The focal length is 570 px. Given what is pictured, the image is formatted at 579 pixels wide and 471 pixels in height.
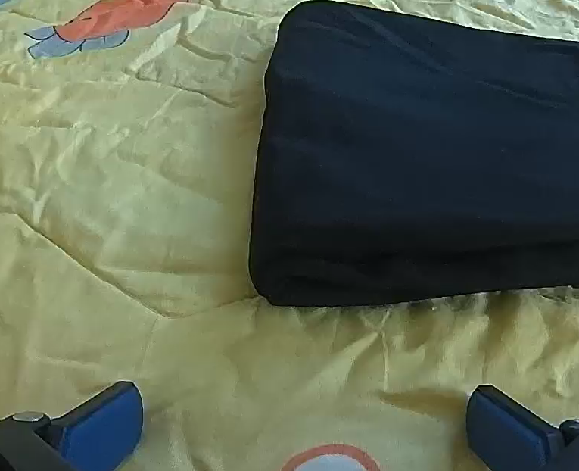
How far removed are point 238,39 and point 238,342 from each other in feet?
0.857

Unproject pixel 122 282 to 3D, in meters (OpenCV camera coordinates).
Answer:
(-0.060, 0.017, 0.196)

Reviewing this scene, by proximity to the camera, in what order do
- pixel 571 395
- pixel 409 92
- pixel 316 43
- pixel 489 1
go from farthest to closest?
pixel 489 1
pixel 316 43
pixel 409 92
pixel 571 395

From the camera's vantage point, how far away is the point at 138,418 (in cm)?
14.2

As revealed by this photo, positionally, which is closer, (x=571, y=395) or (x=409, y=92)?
(x=571, y=395)

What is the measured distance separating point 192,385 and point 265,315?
34 mm

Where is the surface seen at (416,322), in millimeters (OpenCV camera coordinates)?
(41, 28, 177)

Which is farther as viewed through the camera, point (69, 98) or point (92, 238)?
point (69, 98)

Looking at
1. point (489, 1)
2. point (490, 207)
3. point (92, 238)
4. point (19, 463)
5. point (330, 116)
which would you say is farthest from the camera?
point (489, 1)

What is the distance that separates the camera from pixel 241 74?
328 mm

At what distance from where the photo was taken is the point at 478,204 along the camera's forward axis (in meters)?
0.180

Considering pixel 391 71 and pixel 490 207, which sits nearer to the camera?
pixel 490 207

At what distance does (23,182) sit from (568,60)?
0.295 m

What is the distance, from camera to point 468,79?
0.273 m

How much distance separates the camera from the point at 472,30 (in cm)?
31.2

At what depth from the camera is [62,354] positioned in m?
0.171

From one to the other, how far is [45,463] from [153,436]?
74mm

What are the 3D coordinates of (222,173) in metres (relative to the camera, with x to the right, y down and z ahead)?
(-0.029, -0.027, 0.246)

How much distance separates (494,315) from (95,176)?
0.587 feet

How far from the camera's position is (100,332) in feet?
0.586

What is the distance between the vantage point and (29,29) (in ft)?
1.360

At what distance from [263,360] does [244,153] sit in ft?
0.387

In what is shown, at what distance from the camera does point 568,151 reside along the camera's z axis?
0.218m
